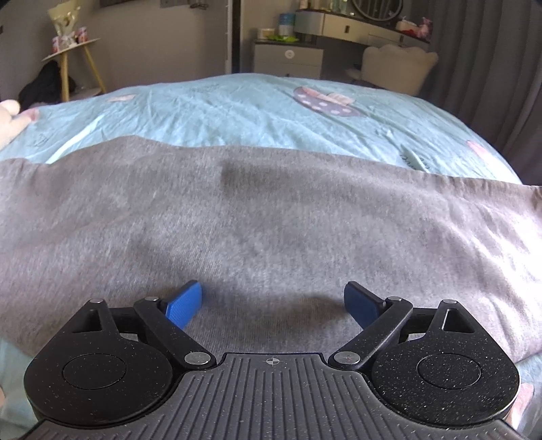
Roughly how far is the light blue bedsheet at (237, 108) from the spot at (448, 71) in the actual scene? Answer in m. Digits only.
Answer: 1.556
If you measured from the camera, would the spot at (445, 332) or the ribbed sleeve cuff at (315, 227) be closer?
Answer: Ribbed sleeve cuff not found.
Can you tell me which is farther away, the spot at (313, 45) or the spot at (169, 161)?
Answer: spot at (313, 45)
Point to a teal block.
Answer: Not visible.
